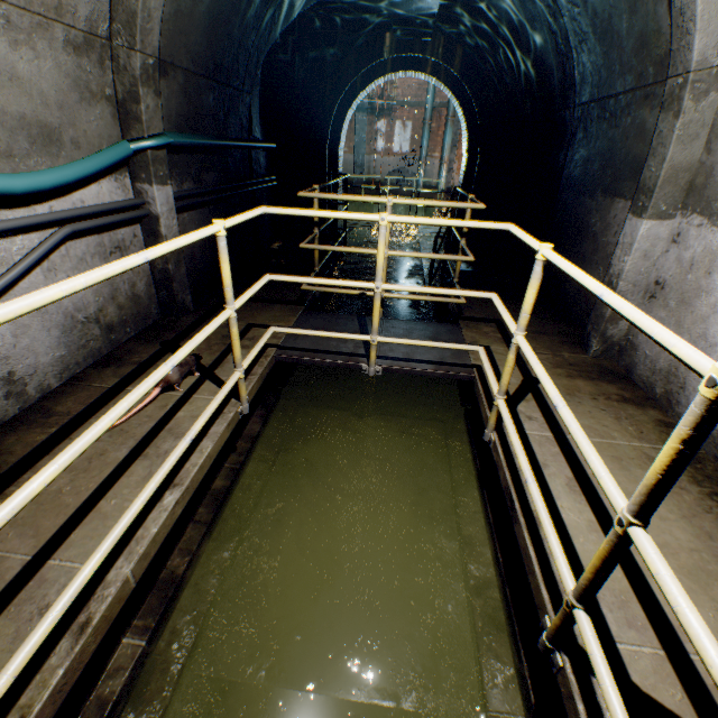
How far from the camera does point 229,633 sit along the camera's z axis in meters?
2.22

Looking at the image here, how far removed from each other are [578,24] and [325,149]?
624cm

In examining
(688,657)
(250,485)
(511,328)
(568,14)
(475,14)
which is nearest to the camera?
(688,657)

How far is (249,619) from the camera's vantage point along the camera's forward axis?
229 cm

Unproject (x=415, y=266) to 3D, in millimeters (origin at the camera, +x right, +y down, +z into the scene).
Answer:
(1518, -2479, 9617)

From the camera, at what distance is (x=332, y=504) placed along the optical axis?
121 inches

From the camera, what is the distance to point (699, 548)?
1.79 metres

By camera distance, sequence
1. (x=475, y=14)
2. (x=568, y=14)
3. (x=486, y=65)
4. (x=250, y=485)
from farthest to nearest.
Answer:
(x=486, y=65)
(x=475, y=14)
(x=568, y=14)
(x=250, y=485)

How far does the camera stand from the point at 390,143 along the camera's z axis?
21.7 metres

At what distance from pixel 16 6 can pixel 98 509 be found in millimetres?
2844

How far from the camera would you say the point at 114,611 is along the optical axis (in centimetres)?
150

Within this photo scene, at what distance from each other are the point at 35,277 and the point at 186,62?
8.92ft

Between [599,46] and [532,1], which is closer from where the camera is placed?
[599,46]

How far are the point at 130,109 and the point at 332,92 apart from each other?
23.1 ft

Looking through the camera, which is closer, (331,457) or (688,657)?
(688,657)

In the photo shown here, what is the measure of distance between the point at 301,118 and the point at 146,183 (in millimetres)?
6540

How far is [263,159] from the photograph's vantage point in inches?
276

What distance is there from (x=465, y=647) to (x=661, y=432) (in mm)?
1988

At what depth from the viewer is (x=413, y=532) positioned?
288cm

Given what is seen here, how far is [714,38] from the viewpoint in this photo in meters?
2.31

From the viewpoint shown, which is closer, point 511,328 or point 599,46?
point 511,328

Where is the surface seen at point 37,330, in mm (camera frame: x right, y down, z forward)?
(-2221, -198, 2480)

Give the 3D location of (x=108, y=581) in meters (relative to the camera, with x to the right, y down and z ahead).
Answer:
(-1.06, 0.95, 1.52)
